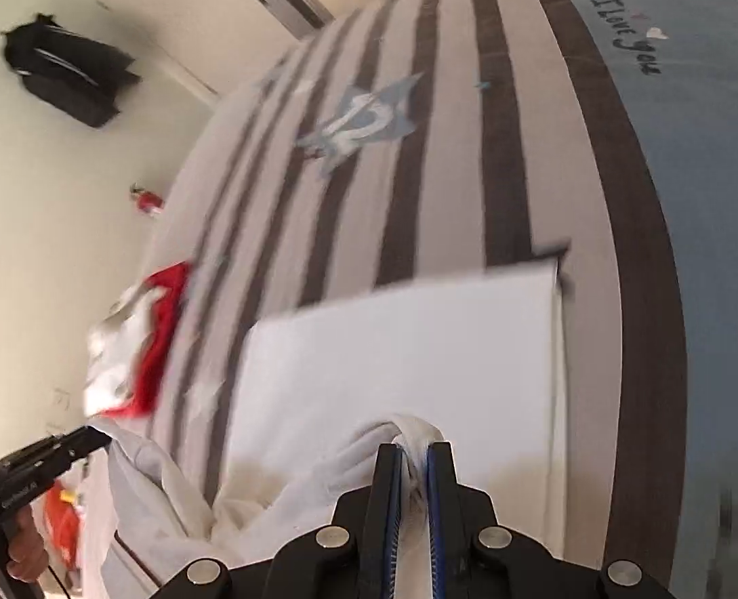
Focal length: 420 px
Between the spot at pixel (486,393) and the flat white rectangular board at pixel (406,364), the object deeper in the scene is the flat white rectangular board at pixel (406,364).
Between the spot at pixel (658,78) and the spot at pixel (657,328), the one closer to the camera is the spot at pixel (657,328).
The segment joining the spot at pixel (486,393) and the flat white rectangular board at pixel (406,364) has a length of 69 millimetres.
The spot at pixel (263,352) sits 419 millimetres from the camera.
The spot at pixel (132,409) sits 565 millimetres from the camera.
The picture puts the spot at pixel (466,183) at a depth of 359 millimetres.
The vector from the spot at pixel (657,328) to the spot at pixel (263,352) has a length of 352 millimetres.
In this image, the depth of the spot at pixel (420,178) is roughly 402 millimetres.
